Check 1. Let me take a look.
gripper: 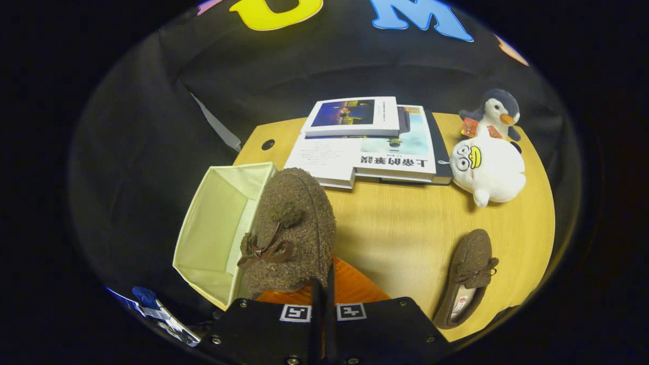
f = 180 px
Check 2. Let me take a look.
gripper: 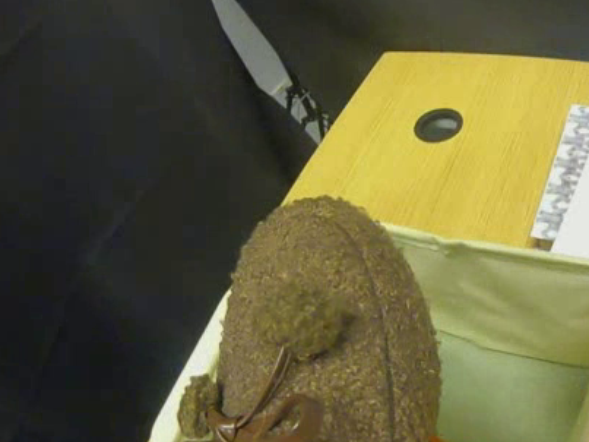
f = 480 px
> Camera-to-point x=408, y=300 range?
It's 13.1 centimeters away.
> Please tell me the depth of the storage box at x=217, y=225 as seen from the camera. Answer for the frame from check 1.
It's 35.5 centimeters away.
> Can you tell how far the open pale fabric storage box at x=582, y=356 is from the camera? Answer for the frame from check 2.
The open pale fabric storage box at x=582, y=356 sits about 27.1 centimeters away.
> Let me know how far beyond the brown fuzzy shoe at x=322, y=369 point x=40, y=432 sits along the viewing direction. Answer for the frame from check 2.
The gap is 64.1 centimeters.
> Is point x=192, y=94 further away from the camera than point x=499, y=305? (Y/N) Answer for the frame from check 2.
Y.
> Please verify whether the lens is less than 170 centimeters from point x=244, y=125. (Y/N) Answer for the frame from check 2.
Y.
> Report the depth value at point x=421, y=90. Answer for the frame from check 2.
Depth: 60.6 centimeters.
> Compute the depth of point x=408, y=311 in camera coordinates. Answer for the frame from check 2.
12.9 centimeters or so.
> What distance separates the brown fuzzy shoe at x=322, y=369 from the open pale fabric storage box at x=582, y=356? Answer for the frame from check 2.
Looks like 24.8 centimeters.
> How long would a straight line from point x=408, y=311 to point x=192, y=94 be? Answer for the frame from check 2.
I'd say 79.0 centimeters.
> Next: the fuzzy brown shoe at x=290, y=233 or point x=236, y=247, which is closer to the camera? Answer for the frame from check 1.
Pretty sure it's the fuzzy brown shoe at x=290, y=233.
